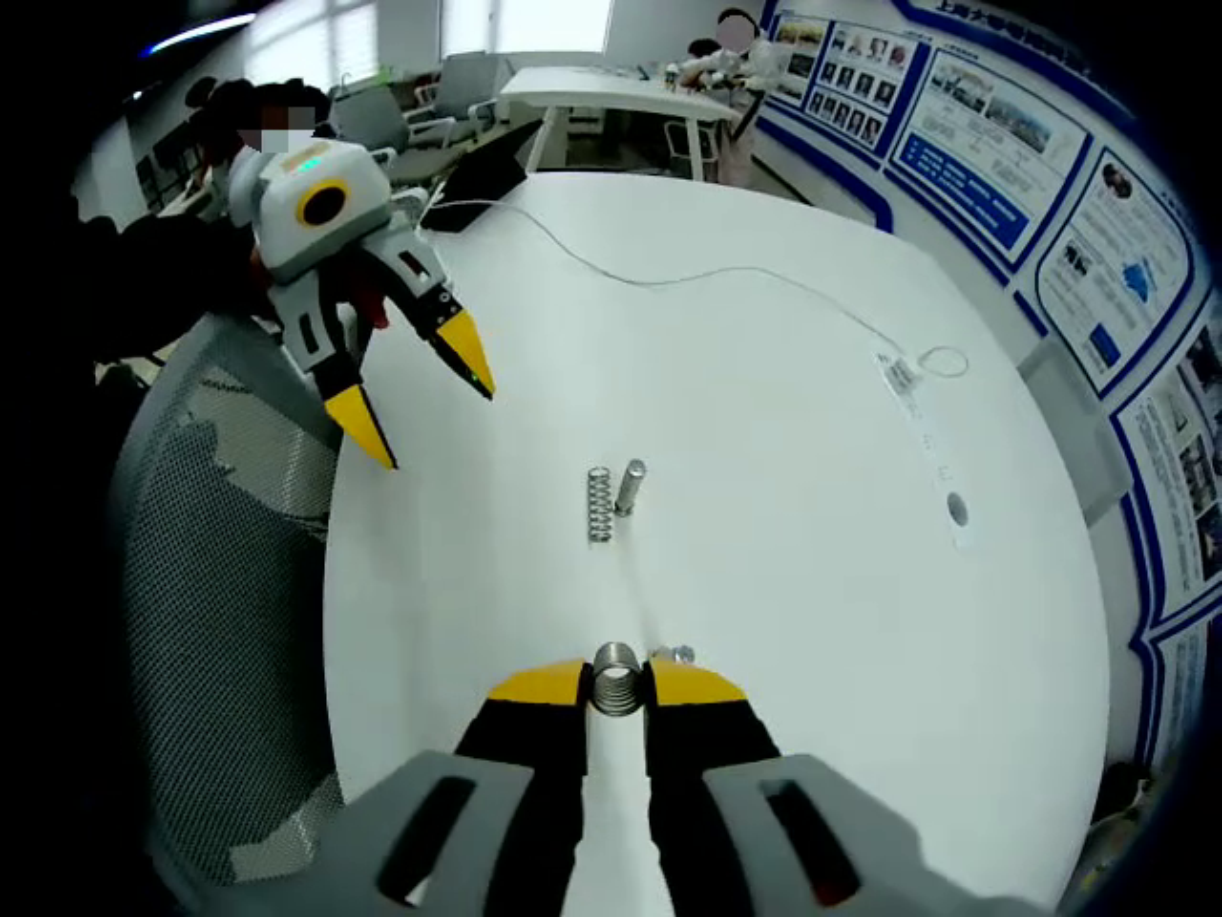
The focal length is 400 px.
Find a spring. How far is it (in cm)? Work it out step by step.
Location: (600, 507)
Edge pixels: (600, 467), (600, 541)
Apparent span = 541 - 467 = 74 px
Real span ≈ 5.3 cm
Distance from the camera = focal length × real span / apparent span = 400 × 5.3 / 74 = 28.6 cm
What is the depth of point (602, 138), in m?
2.500
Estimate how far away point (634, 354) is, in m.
0.354
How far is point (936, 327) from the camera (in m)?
0.507
